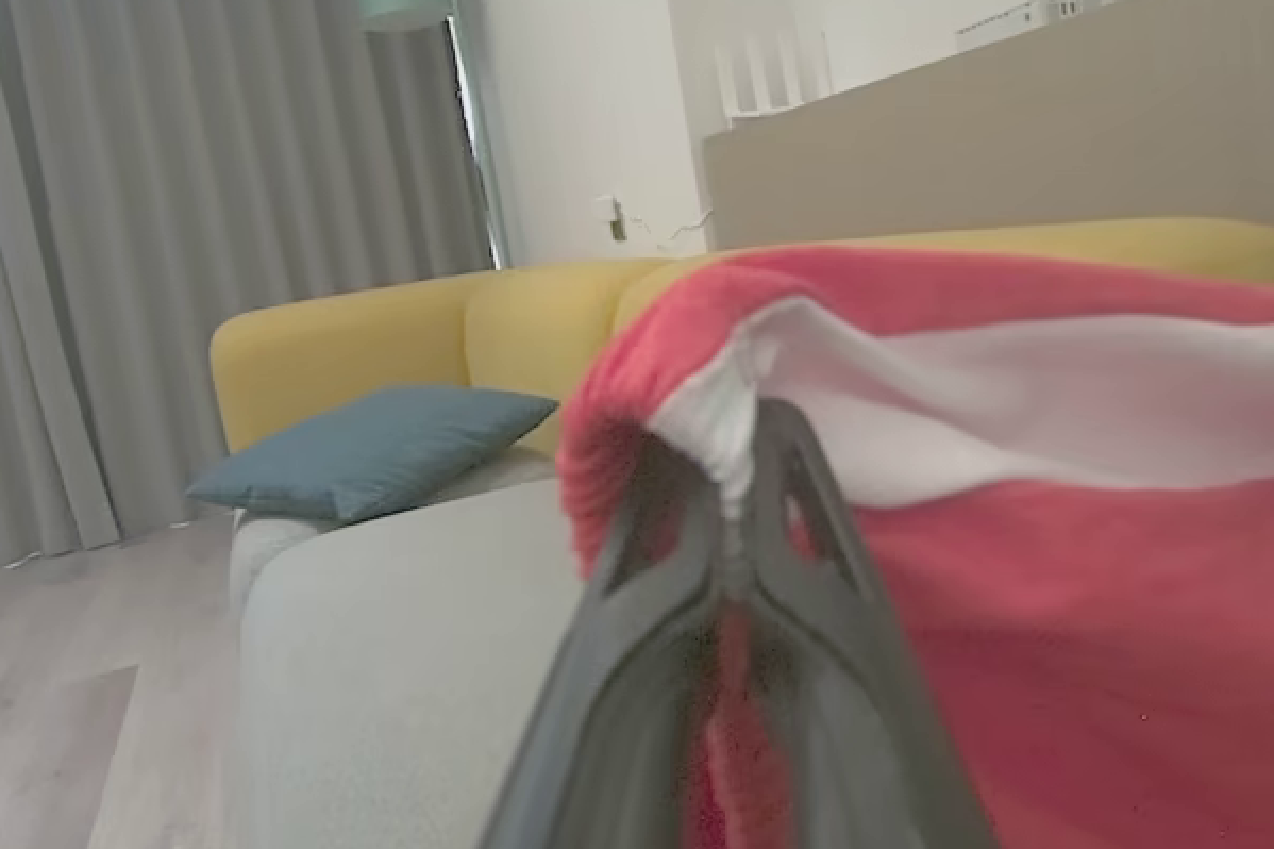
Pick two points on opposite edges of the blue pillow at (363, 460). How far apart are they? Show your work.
Actual span ≈ 50.8 cm
Edge pixels: (246, 508), (526, 396)
Apparent span = √((526 - 246)² + (508 - 396)²) = 302 px
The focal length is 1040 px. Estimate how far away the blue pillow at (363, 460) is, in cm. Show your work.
Depth = focal length × actual span / apparent span = 1040 × 50.8 / 302 = 174.9 cm
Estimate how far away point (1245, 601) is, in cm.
12.5
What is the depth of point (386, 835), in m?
0.708
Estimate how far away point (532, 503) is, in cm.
154.3
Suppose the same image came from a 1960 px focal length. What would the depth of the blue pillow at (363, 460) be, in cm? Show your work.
Depth = focal length × actual span / apparent span = 1960 × 50.8 / 302 = 329.7 cm
